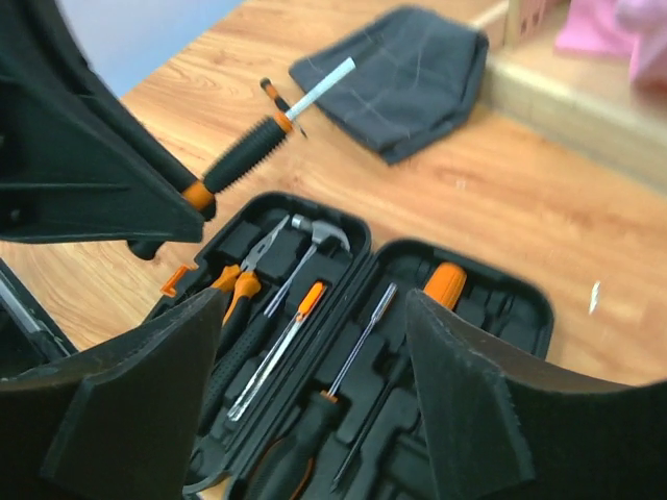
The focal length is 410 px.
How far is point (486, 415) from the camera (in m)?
0.075
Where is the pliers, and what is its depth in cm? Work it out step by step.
Pixel: (237, 281)
Edges: (222, 271), (260, 287)
Size in the image = √((260 − 222)² + (287 − 271)²) = 41 px
Real size ≈ 3.9 cm
Distance from the camera = focal length × real size ÷ size in the image = 410 × 3.9 ÷ 41 = 39.0 cm
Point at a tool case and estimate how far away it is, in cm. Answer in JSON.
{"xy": [390, 468], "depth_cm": 26.6}
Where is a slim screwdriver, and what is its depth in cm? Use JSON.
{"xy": [283, 471], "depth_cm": 25.9}
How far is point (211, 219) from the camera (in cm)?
18.8
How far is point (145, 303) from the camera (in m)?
0.412
